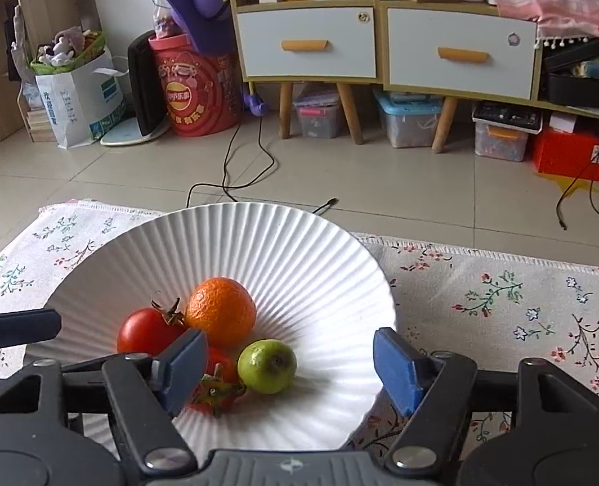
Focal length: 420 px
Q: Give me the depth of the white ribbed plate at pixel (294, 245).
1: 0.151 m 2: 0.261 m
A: 2
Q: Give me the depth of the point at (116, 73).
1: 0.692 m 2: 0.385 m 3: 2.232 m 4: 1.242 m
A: 4
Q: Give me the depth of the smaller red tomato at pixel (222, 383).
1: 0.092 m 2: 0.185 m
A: 2
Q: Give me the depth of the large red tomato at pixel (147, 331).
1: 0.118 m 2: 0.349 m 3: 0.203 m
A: 3
